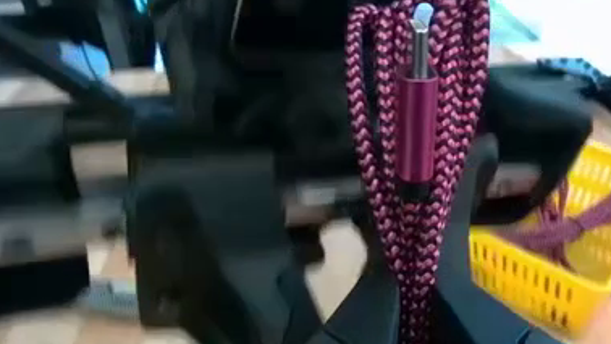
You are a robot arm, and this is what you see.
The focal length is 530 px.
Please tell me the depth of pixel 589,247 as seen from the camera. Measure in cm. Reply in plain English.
The distance between the lens and pixel 589,247 is 33.5 cm.
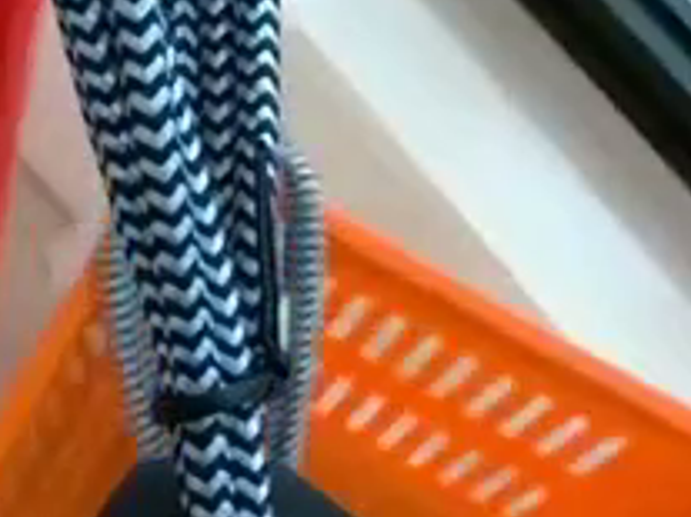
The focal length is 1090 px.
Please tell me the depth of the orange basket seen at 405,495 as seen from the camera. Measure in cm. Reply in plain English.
The distance between the lens and the orange basket seen at 405,495 is 21.9 cm.
